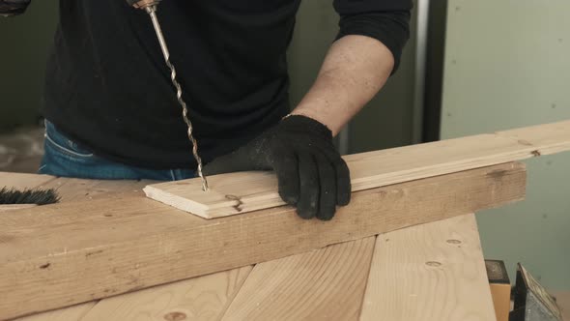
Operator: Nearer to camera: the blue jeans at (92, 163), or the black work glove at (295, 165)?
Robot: I'd say the black work glove.
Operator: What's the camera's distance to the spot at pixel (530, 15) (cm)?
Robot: Roughly 223.2 cm from the viewpoint.
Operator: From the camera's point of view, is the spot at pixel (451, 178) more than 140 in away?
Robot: No
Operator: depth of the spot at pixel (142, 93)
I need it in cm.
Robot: It's 166.9 cm away.
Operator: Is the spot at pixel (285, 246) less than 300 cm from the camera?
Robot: Yes
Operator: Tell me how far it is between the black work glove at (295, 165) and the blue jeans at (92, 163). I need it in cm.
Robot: About 46.6 cm apart.
